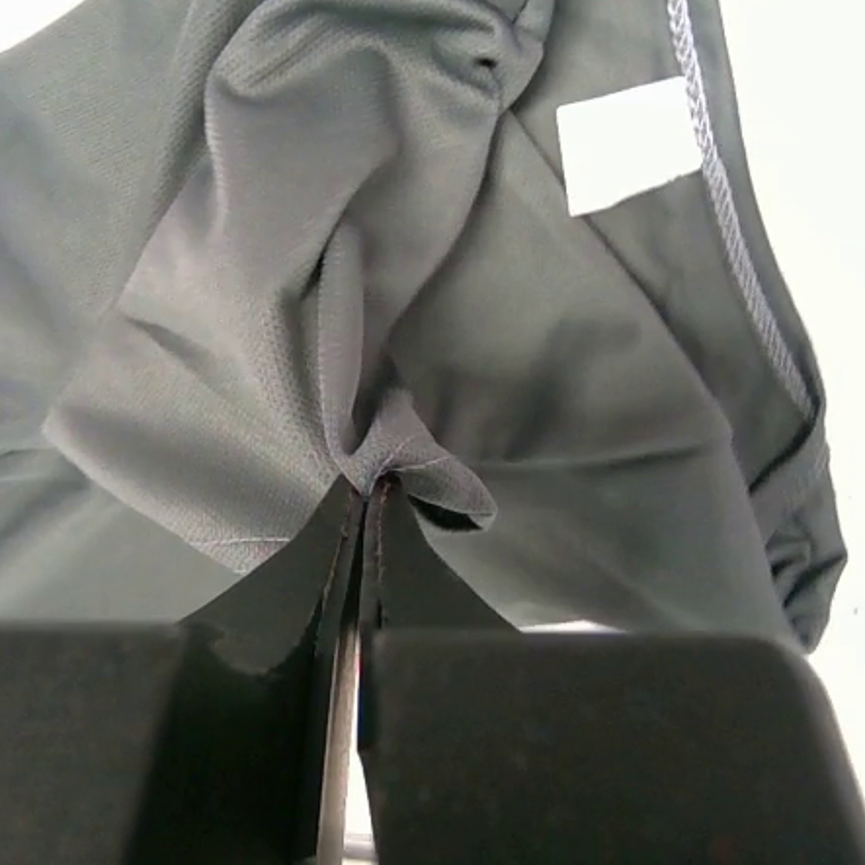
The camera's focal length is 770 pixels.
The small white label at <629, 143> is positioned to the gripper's right.
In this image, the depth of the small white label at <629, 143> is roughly 0.184 m.
